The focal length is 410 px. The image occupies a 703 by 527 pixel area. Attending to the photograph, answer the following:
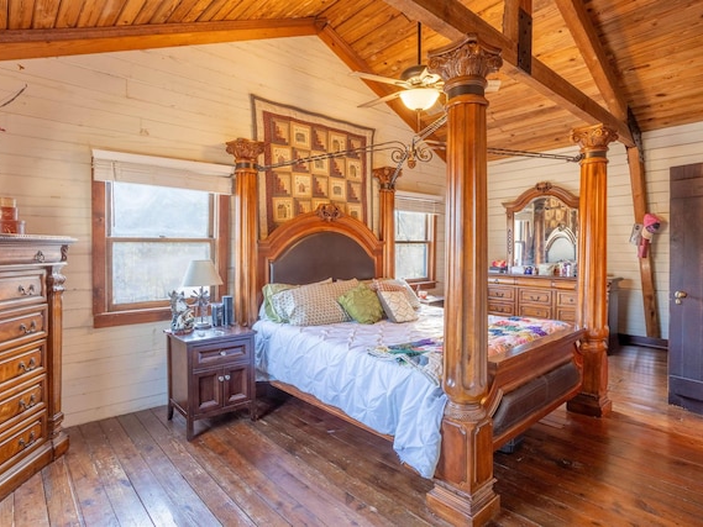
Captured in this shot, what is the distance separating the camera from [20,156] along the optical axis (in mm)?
2867

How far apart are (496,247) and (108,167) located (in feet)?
17.9

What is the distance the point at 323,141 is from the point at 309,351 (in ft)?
8.31

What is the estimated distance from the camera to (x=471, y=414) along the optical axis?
2.12 meters

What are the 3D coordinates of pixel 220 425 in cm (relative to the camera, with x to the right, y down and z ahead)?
(-102, 126, 321)

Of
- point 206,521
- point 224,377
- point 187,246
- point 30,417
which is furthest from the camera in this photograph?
point 187,246

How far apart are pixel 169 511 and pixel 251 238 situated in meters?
2.20

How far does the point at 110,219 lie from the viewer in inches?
131

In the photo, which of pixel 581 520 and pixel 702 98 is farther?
pixel 702 98

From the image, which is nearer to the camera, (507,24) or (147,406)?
(507,24)

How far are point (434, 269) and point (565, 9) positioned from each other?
3517 mm

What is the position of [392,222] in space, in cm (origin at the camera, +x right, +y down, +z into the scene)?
(49, -50, 503)

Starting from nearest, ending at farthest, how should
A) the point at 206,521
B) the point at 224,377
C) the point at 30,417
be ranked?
the point at 206,521
the point at 30,417
the point at 224,377

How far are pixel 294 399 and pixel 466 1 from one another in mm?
3967

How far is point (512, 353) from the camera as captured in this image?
2.52 m

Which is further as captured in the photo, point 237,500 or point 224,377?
point 224,377

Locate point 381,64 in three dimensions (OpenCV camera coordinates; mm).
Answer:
(350, -2368, 4922)

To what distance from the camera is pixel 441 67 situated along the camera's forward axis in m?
2.13

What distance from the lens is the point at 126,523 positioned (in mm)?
2071

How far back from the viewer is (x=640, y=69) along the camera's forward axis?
4106 millimetres

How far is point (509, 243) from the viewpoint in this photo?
6.31m

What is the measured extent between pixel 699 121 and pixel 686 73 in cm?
103

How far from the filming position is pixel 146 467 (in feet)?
8.53
